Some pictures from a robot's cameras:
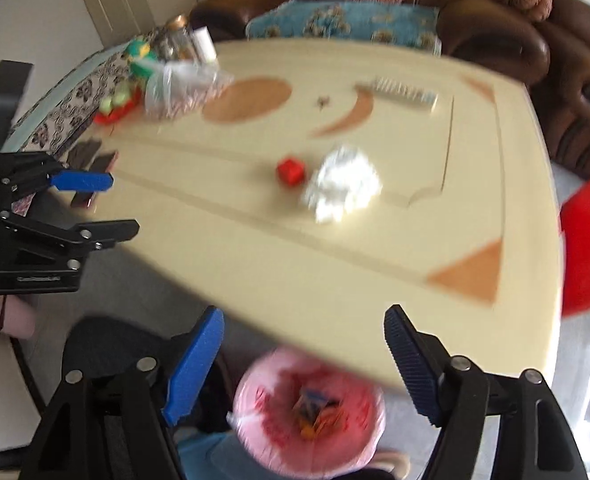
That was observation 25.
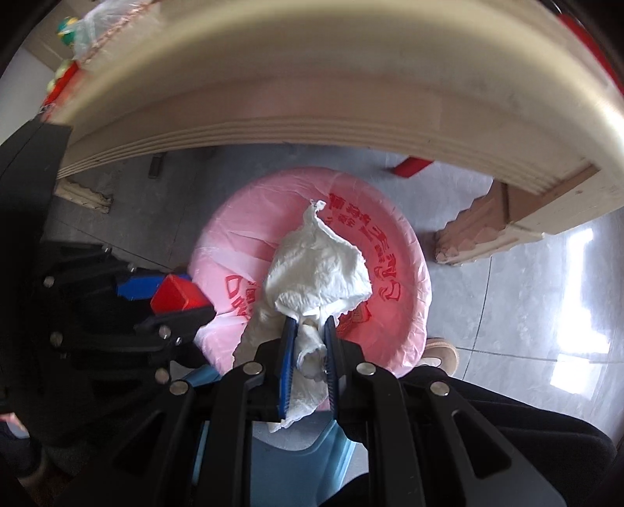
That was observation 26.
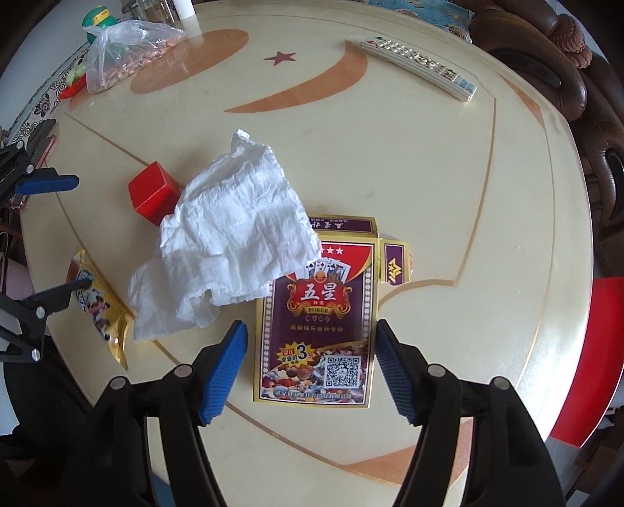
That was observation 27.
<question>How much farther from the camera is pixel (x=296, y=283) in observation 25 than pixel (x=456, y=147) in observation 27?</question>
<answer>150 millimetres</answer>
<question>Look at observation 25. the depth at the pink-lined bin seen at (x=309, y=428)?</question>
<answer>About 519 millimetres</answer>
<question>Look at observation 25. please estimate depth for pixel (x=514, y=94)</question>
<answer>About 444 millimetres</answer>
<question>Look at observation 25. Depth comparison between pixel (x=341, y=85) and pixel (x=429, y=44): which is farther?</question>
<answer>Pixel (x=429, y=44)</answer>
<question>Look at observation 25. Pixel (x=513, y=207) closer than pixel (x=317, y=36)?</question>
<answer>Yes</answer>
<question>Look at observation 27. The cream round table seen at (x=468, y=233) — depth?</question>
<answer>About 144 millimetres</answer>
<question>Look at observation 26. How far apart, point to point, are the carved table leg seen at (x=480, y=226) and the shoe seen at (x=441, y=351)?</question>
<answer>About 260 millimetres</answer>
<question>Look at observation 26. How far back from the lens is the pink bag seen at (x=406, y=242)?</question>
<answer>About 215 millimetres</answer>
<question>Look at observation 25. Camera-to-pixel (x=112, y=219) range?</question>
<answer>About 428 millimetres</answer>
